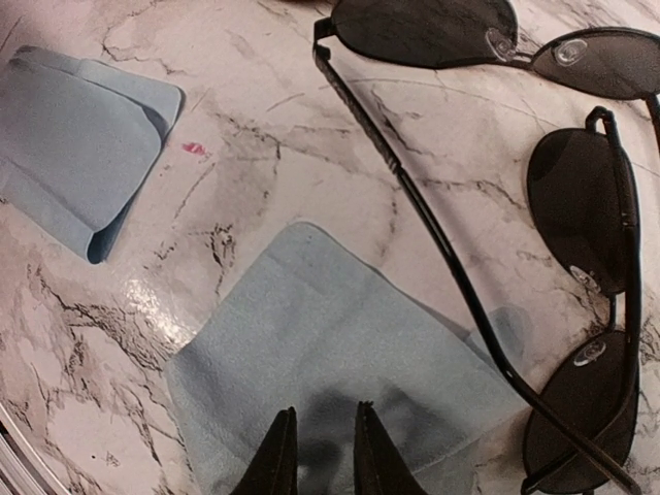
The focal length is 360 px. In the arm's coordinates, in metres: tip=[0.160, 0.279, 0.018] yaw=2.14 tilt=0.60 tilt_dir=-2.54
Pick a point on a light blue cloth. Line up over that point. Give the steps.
Light blue cloth: pixel (341, 351)
Spot straight below the gripper: (326, 418)
Offset right in the image: about 0.005 m
Offset up in the image: about 0.021 m
Image right, in the arm's axes = (cos(yaw), sin(yaw)) = (cos(2.14), sin(2.14)) = (-0.539, 0.842)
Image up, in the arm's axes = (-sin(yaw), cos(yaw)) = (-0.842, -0.539)
Move = offset right * image right + offset up * image up = 0.005 * (-0.539, 0.842) + 0.021 * (-0.842, -0.539) = (-0.020, -0.007) m
Target = tip + move = (0.160, 0.279) + (-0.020, -0.007) = (0.140, 0.272) m
Distance to move = sqrt((-0.020)^2 + (-0.007)^2) = 0.021 m
Lined up already (within 0.02 m)? 0.021 >= 0.02, so no
